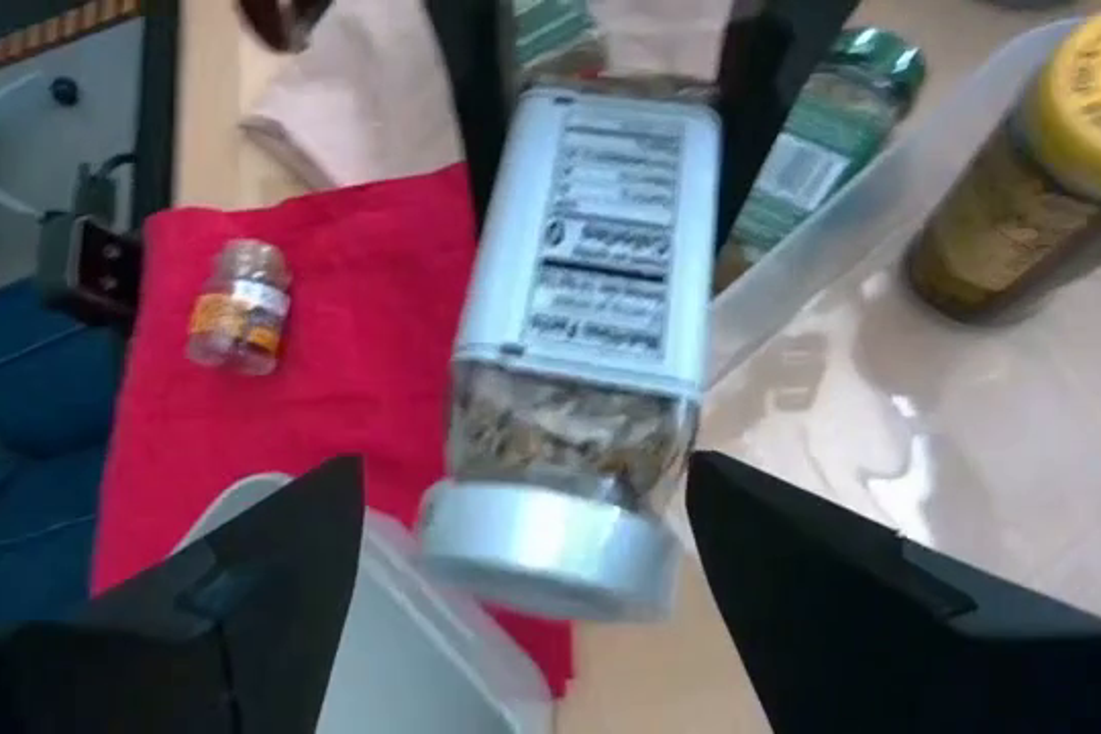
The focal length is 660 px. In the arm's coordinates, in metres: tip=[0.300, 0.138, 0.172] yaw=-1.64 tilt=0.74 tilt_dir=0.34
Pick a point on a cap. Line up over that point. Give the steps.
Cap: at (545, 551)
Where the gripper would land: (529, 477)
Gap right in the picture ≈ 0.005 m
Gap up in the picture ≈ -0.012 m
Picture right, in the arm's axes = (cos(yaw), sin(yaw)) = (cos(-1.64), sin(-1.64)) = (-0.069, -0.998)
Picture up, in the arm's axes = (-sin(yaw), cos(yaw)) = (0.998, -0.069)
Move = gap right · picture right + gap up · picture up = 0.005 · (-0.069, -0.998) + (-0.012) · (0.998, -0.069) = (-0.012, -0.004) m
New position = tip + move = (0.300, 0.138) + (-0.012, -0.004) = (0.288, 0.134) m
Distance to move = √((-0.012)² + (-0.004)²) = 0.013 m
Lined up already (within 0.02 m)? 0.013 < 0.02, so yes
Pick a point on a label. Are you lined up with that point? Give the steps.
Label: at (600, 288)
Where the gripper would land: (529, 477)
Gap right in the picture ≈ 0.014 m
Gap up in the picture ≈ 0.031 m
Picture right, in the arm's axes = (cos(yaw), sin(yaw)) = (cos(-1.64), sin(-1.64)) = (-0.069, -0.998)
Picture up, in the arm's axes = (-sin(yaw), cos(yaw)) = (0.998, -0.069)
Move = gap right · picture right + gap up · picture up = 0.014 · (-0.069, -0.998) + 0.031 · (0.998, -0.069) = (0.030, -0.016) m
New position = tip + move = (0.300, 0.138) + (0.030, -0.016) = (0.330, 0.122) m
Distance to move = √(0.030² + (-0.016)²) = 0.034 m
Lined up (within 0.02 m)? 0.034 ≥ 0.02, so no
